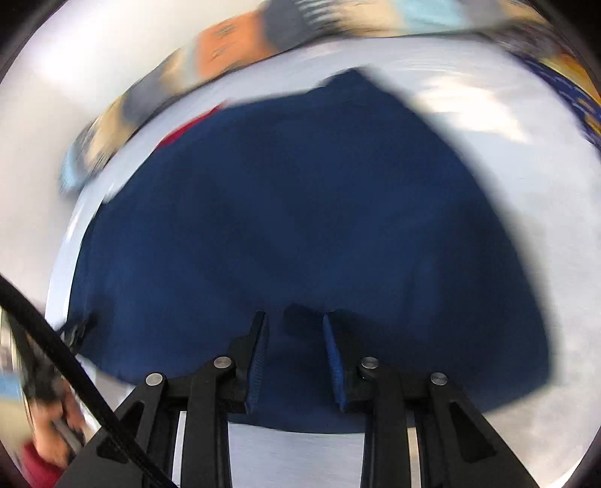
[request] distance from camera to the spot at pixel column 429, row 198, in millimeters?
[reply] 125 mm from the camera.
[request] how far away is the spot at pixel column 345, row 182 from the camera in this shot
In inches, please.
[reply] 5.8 in from the camera.
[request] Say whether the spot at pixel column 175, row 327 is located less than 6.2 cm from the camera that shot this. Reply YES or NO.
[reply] NO.
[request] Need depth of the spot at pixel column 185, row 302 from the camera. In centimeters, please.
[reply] 15.7 cm or so.
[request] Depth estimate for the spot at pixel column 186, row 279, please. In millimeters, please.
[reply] 163 mm, roughly.
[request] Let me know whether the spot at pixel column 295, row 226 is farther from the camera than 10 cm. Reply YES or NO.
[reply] YES.
